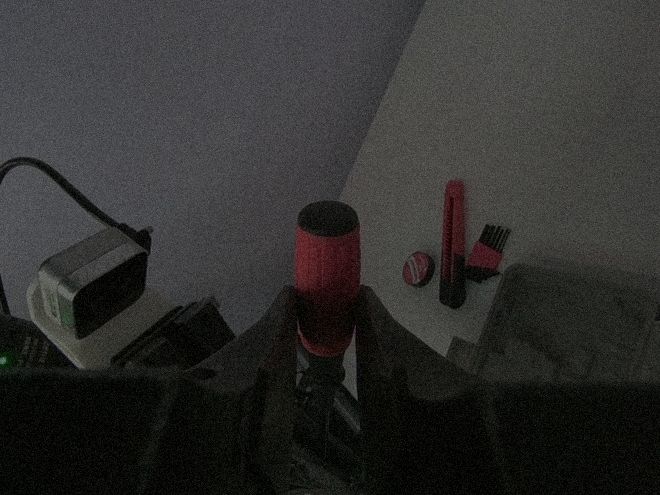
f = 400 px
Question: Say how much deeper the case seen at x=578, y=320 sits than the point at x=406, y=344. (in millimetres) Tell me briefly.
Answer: I'd say 224 mm.

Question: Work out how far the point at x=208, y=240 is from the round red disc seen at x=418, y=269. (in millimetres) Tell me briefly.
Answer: Around 403 mm, point to point.

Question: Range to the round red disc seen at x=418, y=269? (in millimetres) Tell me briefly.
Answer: 480 mm from the camera.

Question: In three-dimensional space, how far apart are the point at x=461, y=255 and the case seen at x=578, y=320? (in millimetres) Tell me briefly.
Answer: 142 mm or so.

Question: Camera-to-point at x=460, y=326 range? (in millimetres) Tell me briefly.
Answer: Somewhere near 413 mm.

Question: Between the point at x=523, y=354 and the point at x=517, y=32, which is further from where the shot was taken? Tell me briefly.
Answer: That would be the point at x=517, y=32.

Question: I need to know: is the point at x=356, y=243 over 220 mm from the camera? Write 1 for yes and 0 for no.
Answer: 0

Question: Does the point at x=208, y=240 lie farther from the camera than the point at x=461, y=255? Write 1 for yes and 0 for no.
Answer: 1

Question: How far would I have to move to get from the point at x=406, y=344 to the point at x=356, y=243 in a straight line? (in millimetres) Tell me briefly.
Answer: Close to 43 mm.

